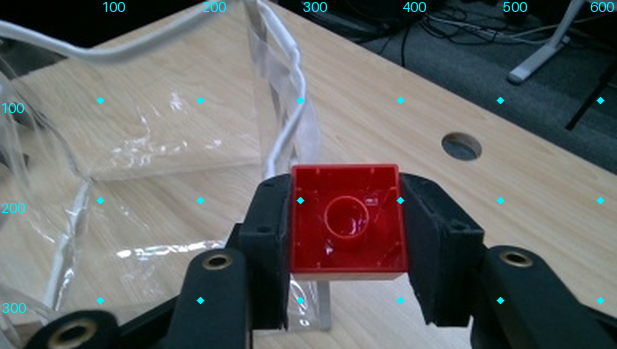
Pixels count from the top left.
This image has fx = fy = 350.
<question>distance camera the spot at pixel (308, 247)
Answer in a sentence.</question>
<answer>Looking through the camera, the spot at pixel (308, 247) is about 9.7cm away.</answer>
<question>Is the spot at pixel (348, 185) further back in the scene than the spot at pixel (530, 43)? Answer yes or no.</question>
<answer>No.</answer>
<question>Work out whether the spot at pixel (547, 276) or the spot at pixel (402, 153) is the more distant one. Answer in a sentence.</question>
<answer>Of the pair the spot at pixel (547, 276) and the spot at pixel (402, 153), the one farther out is the spot at pixel (402, 153).</answer>
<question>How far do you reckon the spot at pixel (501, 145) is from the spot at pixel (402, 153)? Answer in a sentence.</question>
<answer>In the real scene, the spot at pixel (501, 145) and the spot at pixel (402, 153) are separated by 12.8cm, point to point.</answer>
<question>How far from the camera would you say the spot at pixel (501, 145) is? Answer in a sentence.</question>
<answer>The camera sees the spot at pixel (501, 145) at a depth of 42.9cm.</answer>
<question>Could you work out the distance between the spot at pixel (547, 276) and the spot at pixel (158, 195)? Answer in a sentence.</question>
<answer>A straight line from the spot at pixel (547, 276) to the spot at pixel (158, 195) would be 38.9cm long.</answer>
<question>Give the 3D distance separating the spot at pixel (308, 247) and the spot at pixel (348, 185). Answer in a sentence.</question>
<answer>The estimated distance from the spot at pixel (348, 185) to the spot at pixel (308, 247) is 2.3cm.</answer>
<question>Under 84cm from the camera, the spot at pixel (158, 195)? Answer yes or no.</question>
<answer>Yes.</answer>
